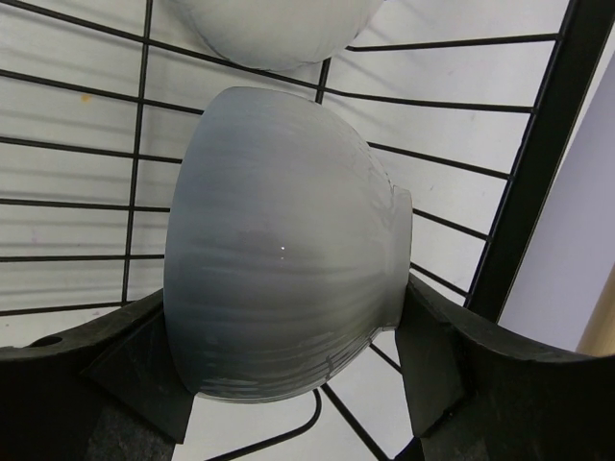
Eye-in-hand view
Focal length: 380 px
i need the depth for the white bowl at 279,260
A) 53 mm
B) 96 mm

B

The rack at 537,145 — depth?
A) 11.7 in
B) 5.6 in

B

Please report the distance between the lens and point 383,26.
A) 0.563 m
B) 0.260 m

B

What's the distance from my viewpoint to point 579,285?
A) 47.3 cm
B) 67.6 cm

A

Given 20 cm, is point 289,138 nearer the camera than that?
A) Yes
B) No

A

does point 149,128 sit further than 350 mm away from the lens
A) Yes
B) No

B

